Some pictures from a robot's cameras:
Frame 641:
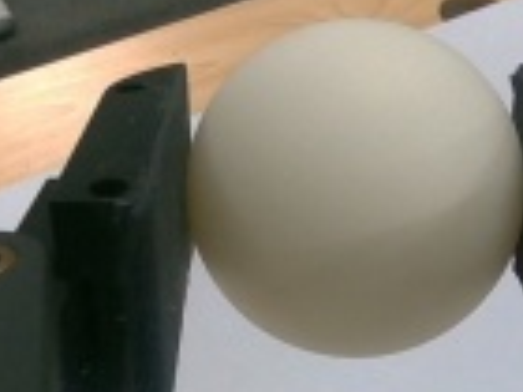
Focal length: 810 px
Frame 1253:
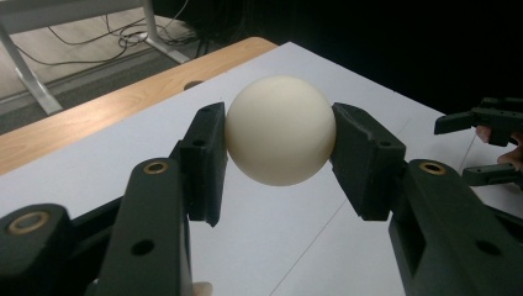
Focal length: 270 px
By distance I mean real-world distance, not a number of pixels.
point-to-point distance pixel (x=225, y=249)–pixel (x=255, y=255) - 30 mm
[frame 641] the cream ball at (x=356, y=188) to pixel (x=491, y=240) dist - 20 mm
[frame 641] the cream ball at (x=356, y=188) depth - 98 mm
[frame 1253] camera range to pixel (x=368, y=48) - 1125 mm
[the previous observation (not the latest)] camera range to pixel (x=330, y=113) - 100 mm
